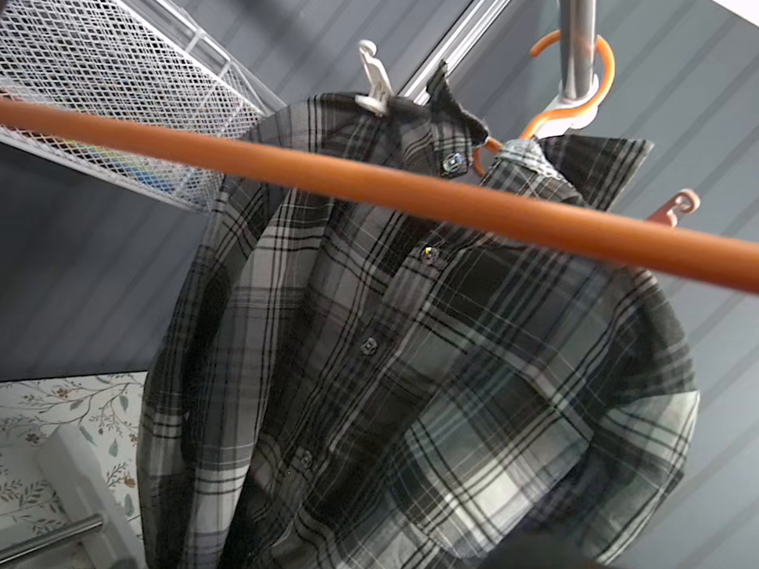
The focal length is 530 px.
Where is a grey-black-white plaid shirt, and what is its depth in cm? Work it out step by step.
Location: (412, 389)
Edge pixels: (142, 422), (641, 526)
Apparent size = √((641 − 142)² + (526 − 422)²) = 510 px
True size ≈ 36.6 cm
Depth = focal length × true size / apparent size = 530 × 36.6 / 510 = 38.0 cm
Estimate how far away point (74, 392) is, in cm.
71.3
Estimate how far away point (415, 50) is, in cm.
76.3
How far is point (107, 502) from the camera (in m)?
0.56
